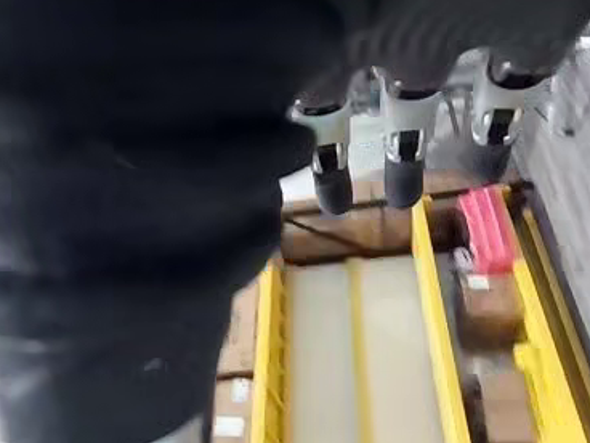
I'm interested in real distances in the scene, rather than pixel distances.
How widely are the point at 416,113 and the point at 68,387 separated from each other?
0.395ft

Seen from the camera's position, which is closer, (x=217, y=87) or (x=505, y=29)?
(x=217, y=87)

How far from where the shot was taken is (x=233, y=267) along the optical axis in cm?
7.1

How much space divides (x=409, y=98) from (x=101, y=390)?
0.109 metres

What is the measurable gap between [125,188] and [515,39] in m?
0.071

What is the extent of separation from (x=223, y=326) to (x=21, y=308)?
2.7cm

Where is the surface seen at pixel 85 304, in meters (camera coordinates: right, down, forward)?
(-0.025, 0.010, 0.060)

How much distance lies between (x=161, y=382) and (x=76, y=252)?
0.065 feet

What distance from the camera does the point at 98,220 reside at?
61mm

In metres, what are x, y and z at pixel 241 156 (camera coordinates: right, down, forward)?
(-0.007, -0.008, 0.063)

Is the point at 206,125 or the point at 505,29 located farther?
the point at 505,29

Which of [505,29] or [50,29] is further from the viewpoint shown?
[505,29]

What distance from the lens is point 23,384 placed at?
0.212ft

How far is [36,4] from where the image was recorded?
5.5cm

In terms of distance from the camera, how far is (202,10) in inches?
2.11

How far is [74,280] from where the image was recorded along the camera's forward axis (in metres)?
0.061

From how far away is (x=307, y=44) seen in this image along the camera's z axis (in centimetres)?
6.3

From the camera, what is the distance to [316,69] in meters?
0.067

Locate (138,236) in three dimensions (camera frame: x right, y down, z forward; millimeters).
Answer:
(-19, 2, 62)

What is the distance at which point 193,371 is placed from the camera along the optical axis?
0.227 feet
